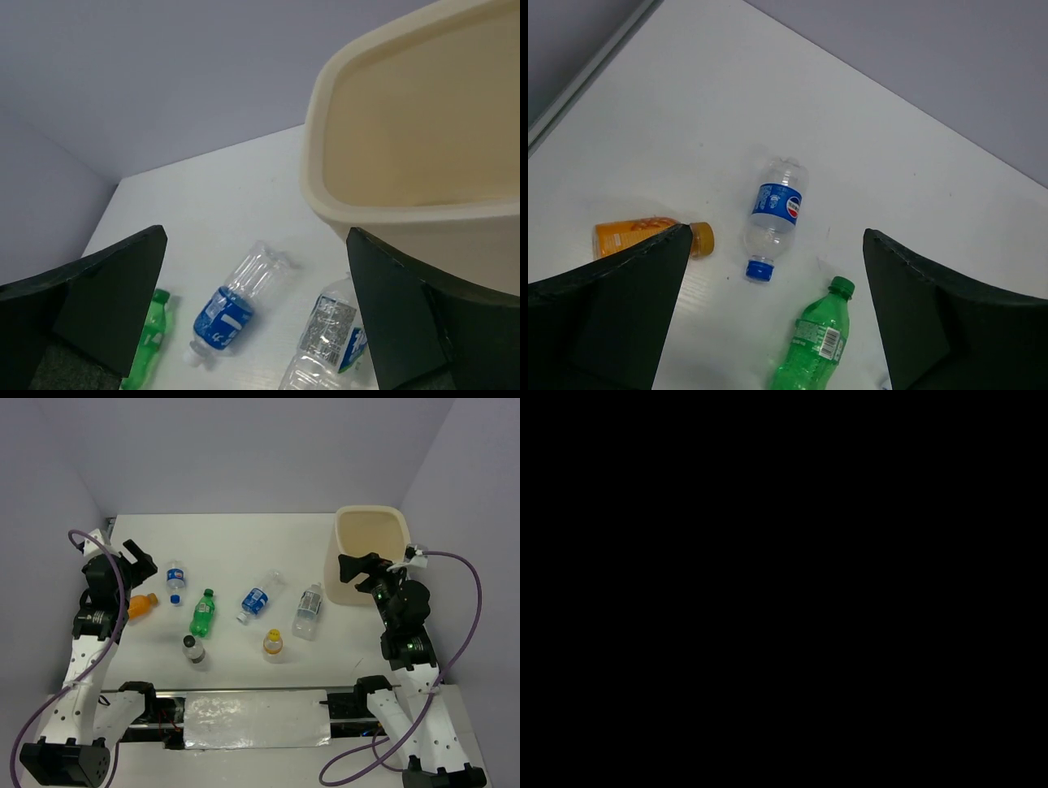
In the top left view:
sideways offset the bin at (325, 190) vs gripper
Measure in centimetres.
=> 4 cm right
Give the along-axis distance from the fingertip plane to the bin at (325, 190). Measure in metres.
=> 0.06 m
